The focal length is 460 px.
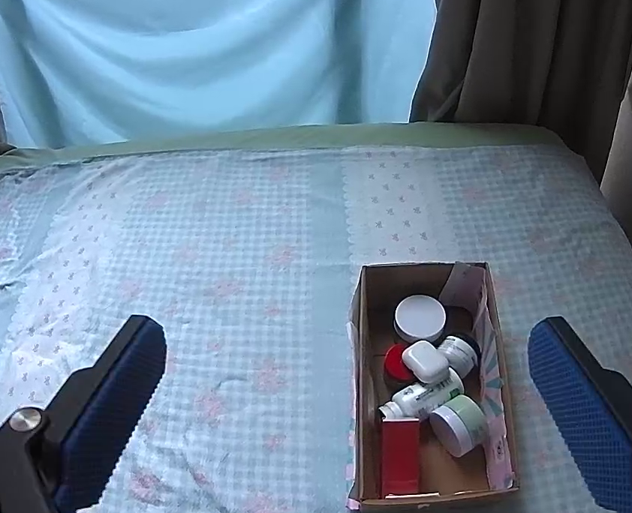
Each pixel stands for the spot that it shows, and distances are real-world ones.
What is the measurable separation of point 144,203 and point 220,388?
377 mm

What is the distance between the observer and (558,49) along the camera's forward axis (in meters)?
0.886

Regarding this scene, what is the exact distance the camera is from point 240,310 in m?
0.656

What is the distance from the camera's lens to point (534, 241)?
69.7 cm

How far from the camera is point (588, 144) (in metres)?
1.022

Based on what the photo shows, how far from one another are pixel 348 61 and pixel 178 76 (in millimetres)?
465

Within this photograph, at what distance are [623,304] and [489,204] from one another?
0.957 ft

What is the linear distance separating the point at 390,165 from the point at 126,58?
0.802 metres

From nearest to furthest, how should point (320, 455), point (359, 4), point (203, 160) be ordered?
point (320, 455) → point (203, 160) → point (359, 4)

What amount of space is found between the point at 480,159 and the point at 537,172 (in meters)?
0.115

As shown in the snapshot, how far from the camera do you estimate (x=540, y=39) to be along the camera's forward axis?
853 millimetres

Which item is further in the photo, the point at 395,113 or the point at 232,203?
the point at 395,113

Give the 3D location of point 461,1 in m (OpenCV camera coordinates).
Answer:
(0.298, -0.520, 0.808)

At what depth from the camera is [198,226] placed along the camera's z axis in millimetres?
749

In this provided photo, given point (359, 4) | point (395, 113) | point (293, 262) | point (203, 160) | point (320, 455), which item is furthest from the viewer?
point (395, 113)

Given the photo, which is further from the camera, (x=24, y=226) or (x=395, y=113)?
(x=395, y=113)

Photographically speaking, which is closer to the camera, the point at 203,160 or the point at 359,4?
the point at 203,160

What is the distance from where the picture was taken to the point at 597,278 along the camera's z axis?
645mm

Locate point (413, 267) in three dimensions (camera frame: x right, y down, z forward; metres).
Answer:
(0.128, 0.016, 0.601)

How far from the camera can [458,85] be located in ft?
3.164

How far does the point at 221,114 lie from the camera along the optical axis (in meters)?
1.239

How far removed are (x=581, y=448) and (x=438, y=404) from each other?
0.464 meters

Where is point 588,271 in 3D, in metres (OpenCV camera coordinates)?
(0.436, 0.038, 0.653)
